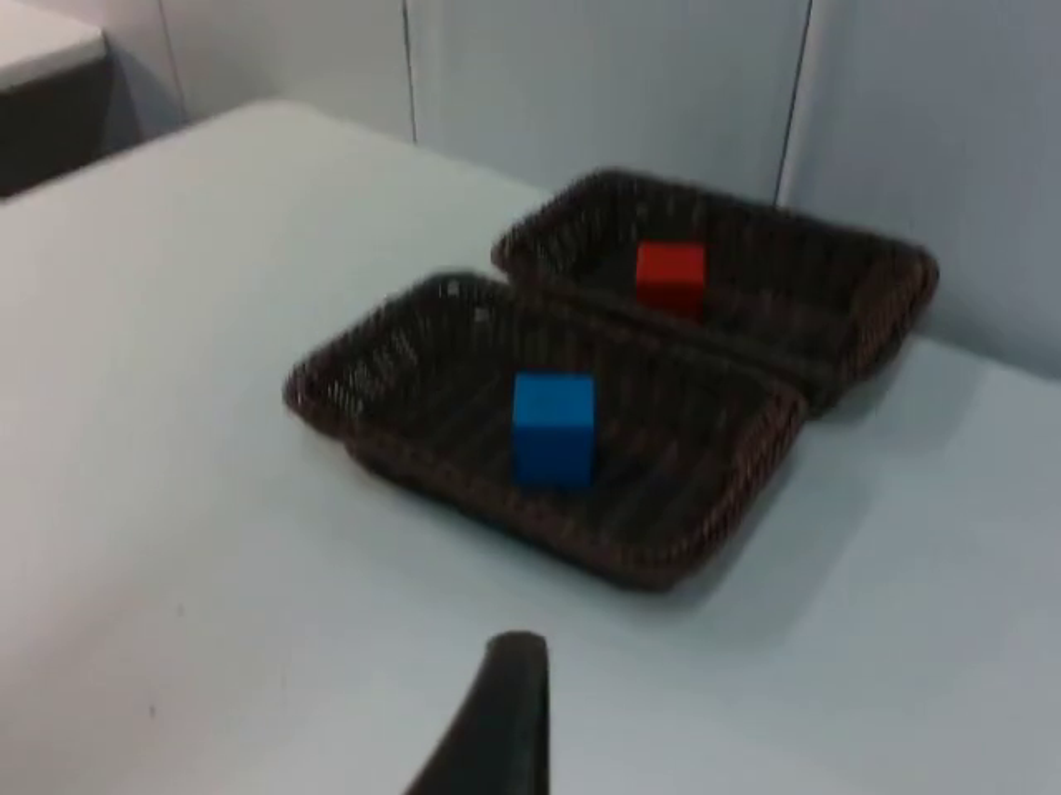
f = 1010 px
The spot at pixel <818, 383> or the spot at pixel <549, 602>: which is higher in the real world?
It's the spot at pixel <818, 383>.
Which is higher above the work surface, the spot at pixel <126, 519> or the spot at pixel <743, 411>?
The spot at pixel <743, 411> is higher.
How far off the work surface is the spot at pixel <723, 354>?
It's 0.060 m up.
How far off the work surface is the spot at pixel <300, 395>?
It's 0.062 m up.
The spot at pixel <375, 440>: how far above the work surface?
It's 0.060 m up.
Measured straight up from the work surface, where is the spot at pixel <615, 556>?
Its height is 0.054 m.
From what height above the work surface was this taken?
The camera is at 0.439 m.
